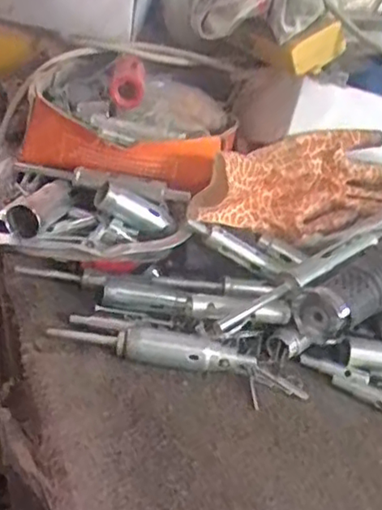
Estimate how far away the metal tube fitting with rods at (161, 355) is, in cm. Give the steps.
Edges: (45, 330), (298, 387)
Actual size ≈ 19.1 cm
Apparent size = √((298 − 45)² + (387 − 330)²) = 259 px
Focal length ≈ 630 px
Distance = focal length × actual size ÷ apparent size = 630 × 19.1 ÷ 259 = 46.5 cm
